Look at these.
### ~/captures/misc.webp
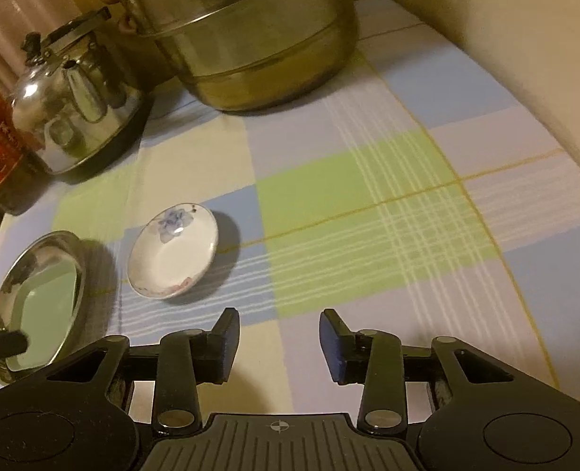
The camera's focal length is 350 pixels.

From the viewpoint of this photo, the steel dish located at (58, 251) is 15 inches away.
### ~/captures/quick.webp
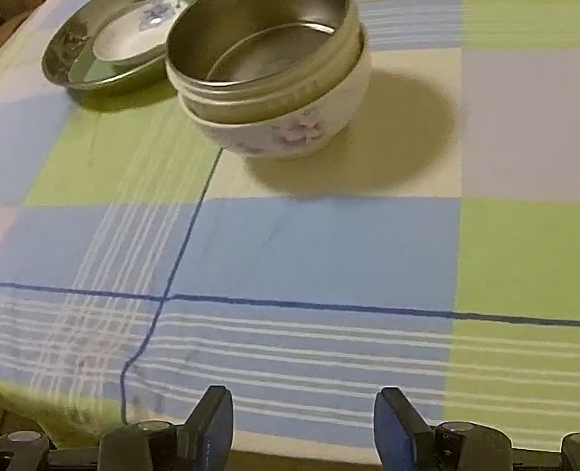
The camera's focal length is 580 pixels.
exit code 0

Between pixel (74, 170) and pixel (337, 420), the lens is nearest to pixel (337, 420).
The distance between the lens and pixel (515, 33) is 16 inches.
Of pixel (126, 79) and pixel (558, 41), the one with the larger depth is pixel (126, 79).
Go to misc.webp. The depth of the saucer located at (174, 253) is 13 inches.
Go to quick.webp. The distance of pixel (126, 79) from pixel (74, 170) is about 4 inches.
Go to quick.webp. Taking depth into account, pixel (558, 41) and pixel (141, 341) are 14 inches apart.
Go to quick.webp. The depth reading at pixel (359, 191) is 14 inches.
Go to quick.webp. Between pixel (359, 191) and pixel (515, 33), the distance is 7 inches.
